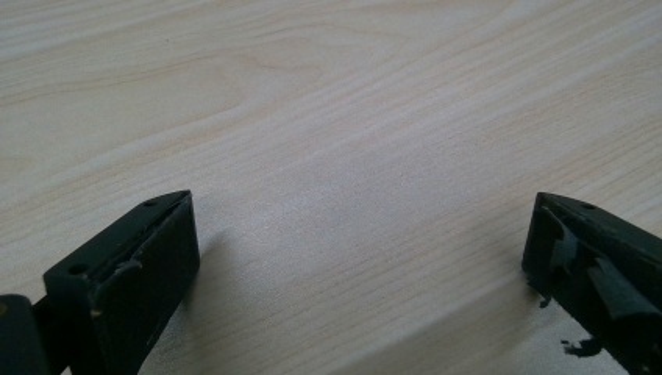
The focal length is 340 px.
The range from the camera to the spot at pixel <639, 53> is 13 centimeters.
A string stretched from the spot at pixel <330, 91> to the spot at pixel <639, 53> would measure 12 centimeters.
Given the spot at pixel <466, 46> and the spot at pixel <611, 221>, the farther one from the lens is the spot at pixel <466, 46>.
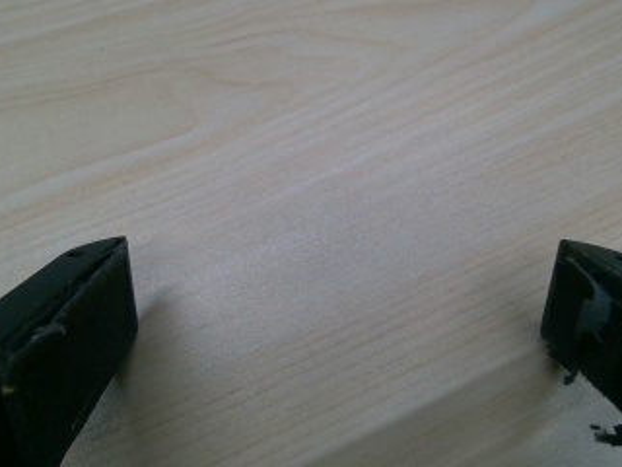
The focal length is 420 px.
The range from the camera to the spot at pixel <195, 388> is 9 centimeters.
A string stretched from the spot at pixel <486, 185> to the spot at pixel <337, 267> would measure 5 centimeters.
Given the spot at pixel <306, 67> and the spot at pixel <337, 267>, the farther one from the lens is the spot at pixel <306, 67>.
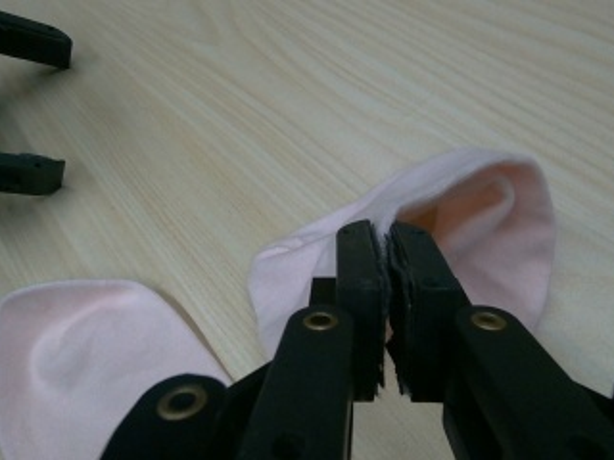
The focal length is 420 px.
The range from the camera to the spot at pixel <405, 284> is 8 centimeters.
A string stretched from the spot at pixel <519, 54> to the spot at pixel <405, 284> would measure 18 centimeters.
Given the spot at pixel <519, 54> and the spot at pixel <371, 357>, the farther one from the lens is the spot at pixel <519, 54>.
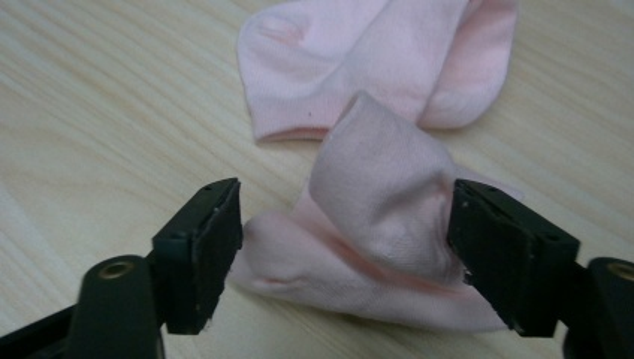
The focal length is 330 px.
The range from the camera to the spot at pixel <431, 120> is 15 centimeters.
A string stretched from the spot at pixel <187, 132> to the spot at pixel <139, 186> would measure 3 centimeters.
Given the spot at pixel <524, 302> and the spot at pixel <401, 71>, the farther one from the lens is the spot at pixel <401, 71>.
